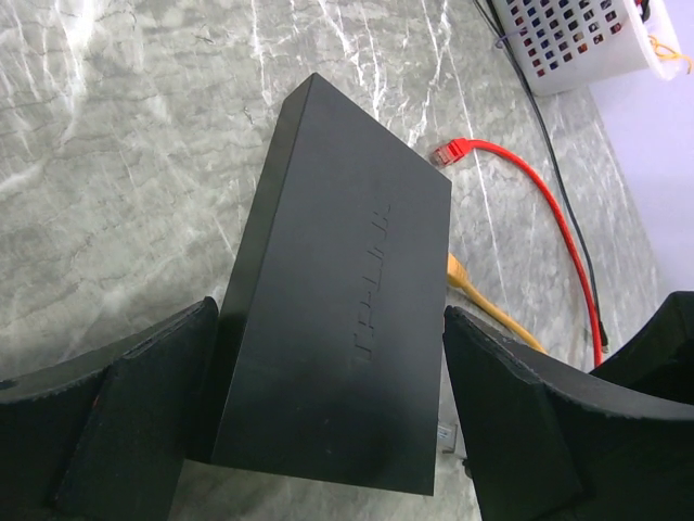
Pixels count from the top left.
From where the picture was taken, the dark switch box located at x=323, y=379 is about 14.8 centimetres away.
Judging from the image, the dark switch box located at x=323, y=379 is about 15.3 centimetres long.
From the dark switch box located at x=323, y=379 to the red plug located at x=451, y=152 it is 18.8 centimetres.
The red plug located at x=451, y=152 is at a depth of 27.8 centimetres.
